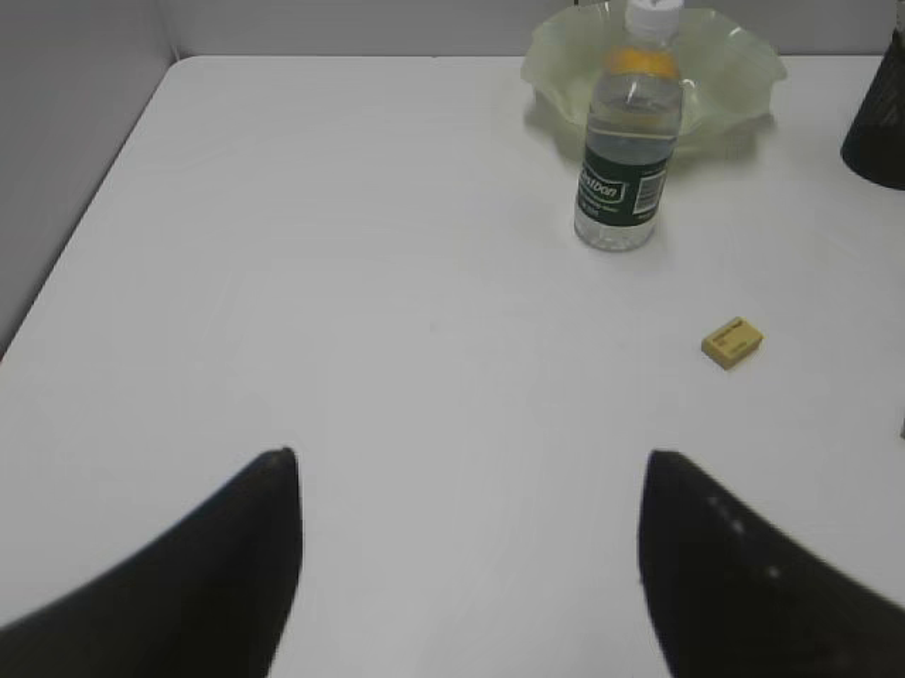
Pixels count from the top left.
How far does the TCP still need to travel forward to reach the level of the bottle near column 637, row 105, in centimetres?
34.5 cm

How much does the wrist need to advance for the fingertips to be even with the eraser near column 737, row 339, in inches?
11.8 in

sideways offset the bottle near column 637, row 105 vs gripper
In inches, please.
right 4.3 in

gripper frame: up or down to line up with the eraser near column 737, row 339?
down

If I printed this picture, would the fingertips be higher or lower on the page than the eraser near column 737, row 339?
lower

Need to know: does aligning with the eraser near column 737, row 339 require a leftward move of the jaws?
nope

